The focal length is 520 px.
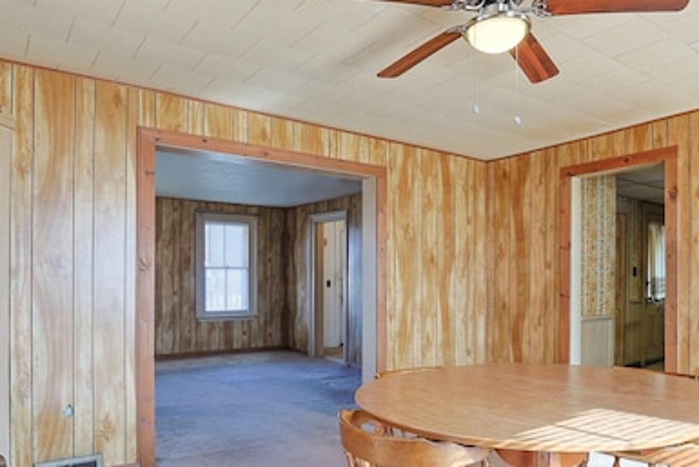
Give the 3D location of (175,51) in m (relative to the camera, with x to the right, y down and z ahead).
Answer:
(-0.94, -0.97, 2.95)

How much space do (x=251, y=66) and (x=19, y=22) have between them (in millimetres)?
1129

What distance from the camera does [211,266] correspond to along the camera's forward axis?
8.29 meters

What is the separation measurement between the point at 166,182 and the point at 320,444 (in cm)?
427

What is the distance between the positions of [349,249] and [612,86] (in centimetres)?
451

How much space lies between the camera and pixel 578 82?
321 centimetres

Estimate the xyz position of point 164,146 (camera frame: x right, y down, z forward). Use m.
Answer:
(-1.24, -0.57, 3.58)

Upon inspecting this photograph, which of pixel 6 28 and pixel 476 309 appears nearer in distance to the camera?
pixel 6 28

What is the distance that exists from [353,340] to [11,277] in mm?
4747

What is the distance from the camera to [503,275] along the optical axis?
199 inches

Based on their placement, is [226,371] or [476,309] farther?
[226,371]

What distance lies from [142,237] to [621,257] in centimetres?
597

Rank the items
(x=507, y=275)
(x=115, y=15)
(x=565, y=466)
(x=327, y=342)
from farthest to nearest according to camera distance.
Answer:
(x=327, y=342)
(x=507, y=275)
(x=115, y=15)
(x=565, y=466)

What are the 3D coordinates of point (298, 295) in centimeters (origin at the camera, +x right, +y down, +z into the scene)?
(-83, 105, 855)

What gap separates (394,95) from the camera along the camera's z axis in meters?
3.53

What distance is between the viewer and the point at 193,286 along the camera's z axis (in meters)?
8.07

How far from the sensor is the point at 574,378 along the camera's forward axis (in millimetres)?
2386

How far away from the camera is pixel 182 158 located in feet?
18.0

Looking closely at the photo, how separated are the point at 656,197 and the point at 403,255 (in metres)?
4.35

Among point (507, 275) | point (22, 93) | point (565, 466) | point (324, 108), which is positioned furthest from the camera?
point (507, 275)

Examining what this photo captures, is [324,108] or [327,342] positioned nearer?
[324,108]

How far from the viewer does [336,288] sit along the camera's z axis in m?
8.47

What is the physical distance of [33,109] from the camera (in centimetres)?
316
